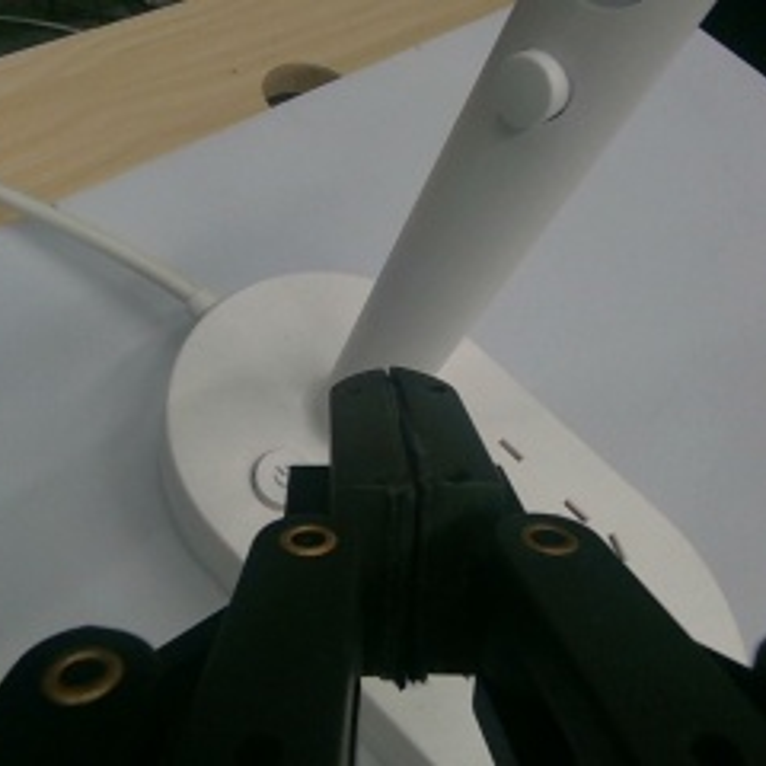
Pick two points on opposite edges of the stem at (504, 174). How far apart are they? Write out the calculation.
True size ≈ 2.1 cm
Opposite edges: (450, 133), (554, 212)
Size in the image = sqrt((554 - 450)^2 + (212 - 133)^2) = 131 px
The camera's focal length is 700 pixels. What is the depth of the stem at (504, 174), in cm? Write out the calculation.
Distance from the camera = focal length * true size / size in the image = 700 * 2.1 / 131 = 11.2 cm
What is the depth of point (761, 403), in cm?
27.3
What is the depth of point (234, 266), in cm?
24.3
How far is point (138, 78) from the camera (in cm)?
30.4
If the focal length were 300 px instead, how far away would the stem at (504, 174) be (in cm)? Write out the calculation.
Distance from the camera = focal length * true size / size in the image = 300 * 2.1 / 131 = 4.8 cm
